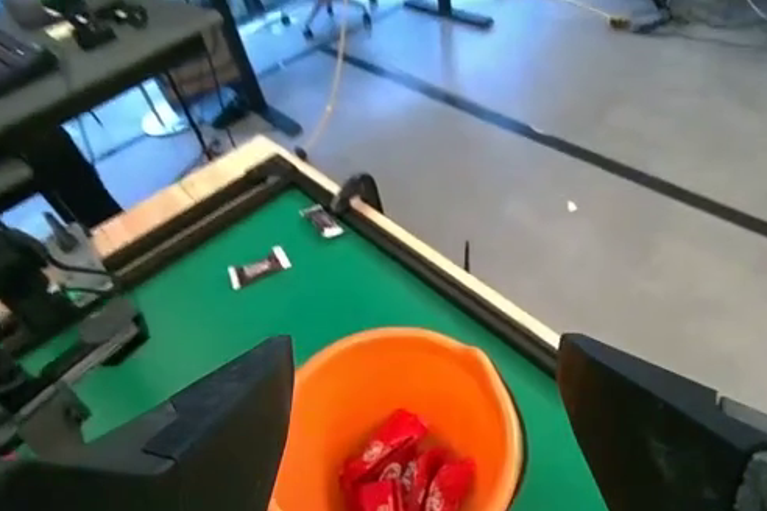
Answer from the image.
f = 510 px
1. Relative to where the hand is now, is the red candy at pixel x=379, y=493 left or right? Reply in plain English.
Relative to the gripper, the red candy at pixel x=379, y=493 is on the left.
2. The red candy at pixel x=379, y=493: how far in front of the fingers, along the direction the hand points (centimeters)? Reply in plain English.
Depth-wise, along the approach, the red candy at pixel x=379, y=493 lies in front of the fingers by 20.1 centimeters.
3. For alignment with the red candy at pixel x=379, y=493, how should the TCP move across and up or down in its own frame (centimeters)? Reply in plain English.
The in-plane displacement from the gripper axis to the red candy at pixel x=379, y=493 amounts to 1.7 centimeters left and 23.7 centimeters down.
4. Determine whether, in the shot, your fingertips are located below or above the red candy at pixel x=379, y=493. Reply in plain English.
The fingertips appear above the red candy at pixel x=379, y=493 in the shot.
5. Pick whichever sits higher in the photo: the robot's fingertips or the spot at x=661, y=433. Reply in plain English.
The robot's fingertips are higher in the photo.
